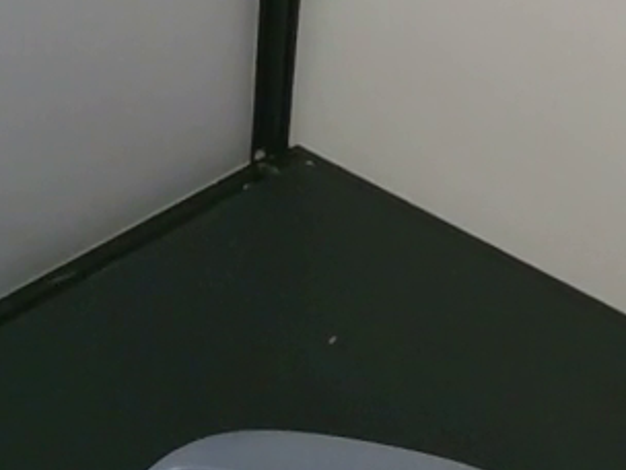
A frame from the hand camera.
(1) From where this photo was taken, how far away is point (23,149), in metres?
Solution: 0.736m, roughly.
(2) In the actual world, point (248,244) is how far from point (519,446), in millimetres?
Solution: Estimated: 299mm.
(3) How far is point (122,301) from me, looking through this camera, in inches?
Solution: Close to 28.9in.
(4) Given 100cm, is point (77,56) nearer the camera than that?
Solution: yep
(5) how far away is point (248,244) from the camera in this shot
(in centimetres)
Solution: I'd say 80.2cm.
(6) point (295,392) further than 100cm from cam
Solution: nope
